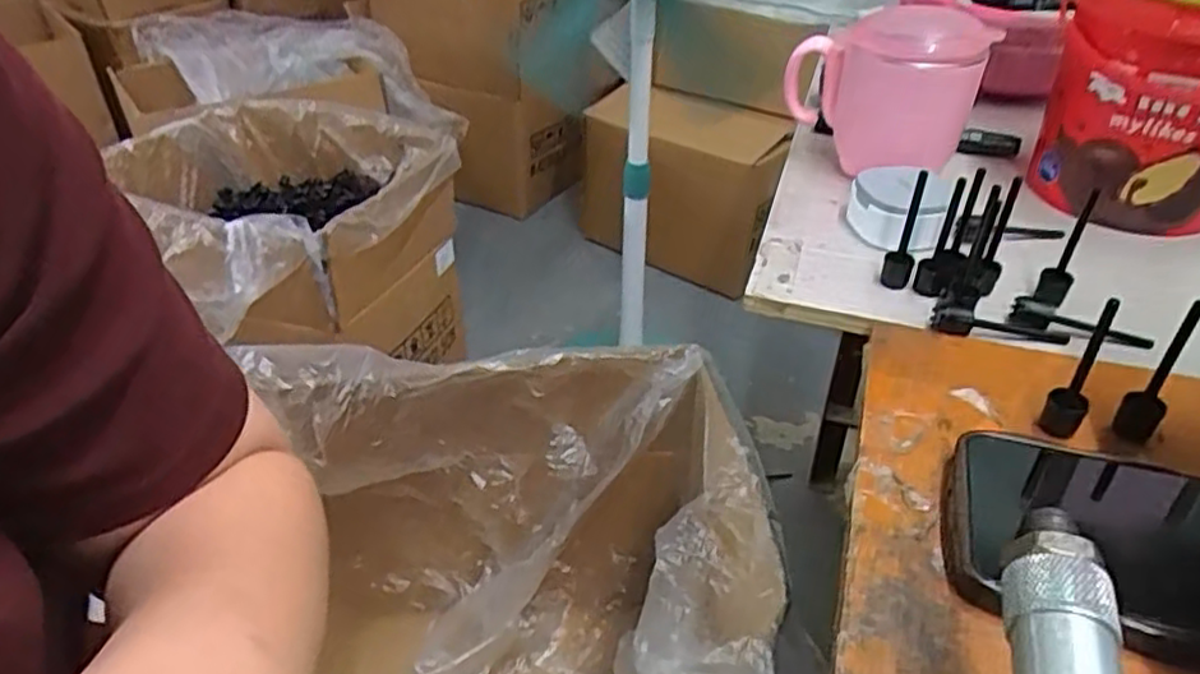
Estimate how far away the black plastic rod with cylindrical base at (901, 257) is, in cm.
39.7
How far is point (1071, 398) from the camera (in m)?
0.306
